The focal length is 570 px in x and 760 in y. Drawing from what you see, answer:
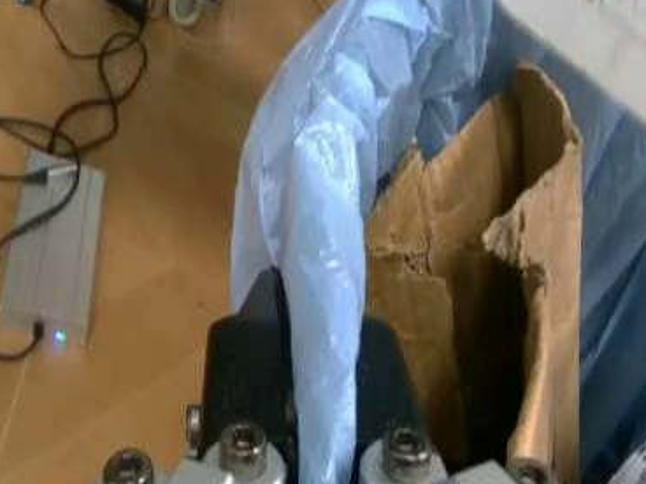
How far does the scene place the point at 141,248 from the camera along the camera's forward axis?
3.317 feet

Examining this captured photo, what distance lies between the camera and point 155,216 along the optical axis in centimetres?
106.1

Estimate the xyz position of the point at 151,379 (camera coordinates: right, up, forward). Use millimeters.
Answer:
(-284, -171, 904)

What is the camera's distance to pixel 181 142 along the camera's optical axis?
46.43 inches

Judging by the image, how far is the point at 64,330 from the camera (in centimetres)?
83.8

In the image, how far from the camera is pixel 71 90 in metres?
1.094

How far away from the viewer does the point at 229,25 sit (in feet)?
4.741

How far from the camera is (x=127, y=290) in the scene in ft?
3.135

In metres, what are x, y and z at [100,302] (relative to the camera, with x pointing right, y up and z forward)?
(-0.377, -0.077, 0.920)

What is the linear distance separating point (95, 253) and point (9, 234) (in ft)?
0.447

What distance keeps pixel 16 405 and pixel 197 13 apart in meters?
0.827

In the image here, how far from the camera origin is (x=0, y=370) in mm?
783

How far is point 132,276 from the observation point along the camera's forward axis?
0.975m

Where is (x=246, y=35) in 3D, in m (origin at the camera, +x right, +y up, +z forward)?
(-0.198, 0.389, 1.459)
